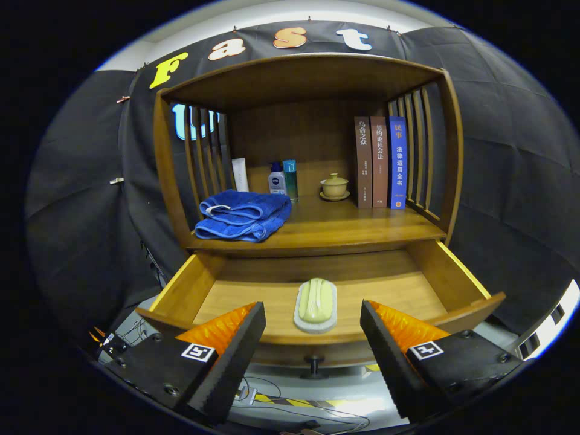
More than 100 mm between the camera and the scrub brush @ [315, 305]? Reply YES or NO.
YES
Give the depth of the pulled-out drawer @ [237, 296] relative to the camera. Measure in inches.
approximately 15.0 in
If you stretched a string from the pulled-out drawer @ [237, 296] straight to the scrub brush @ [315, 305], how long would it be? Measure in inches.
approximately 6.8 in
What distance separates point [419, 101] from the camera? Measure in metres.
approximately 0.320 m
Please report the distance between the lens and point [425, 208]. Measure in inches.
approximately 15.0 in
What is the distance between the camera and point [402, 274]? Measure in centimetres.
approximately 36.7 cm
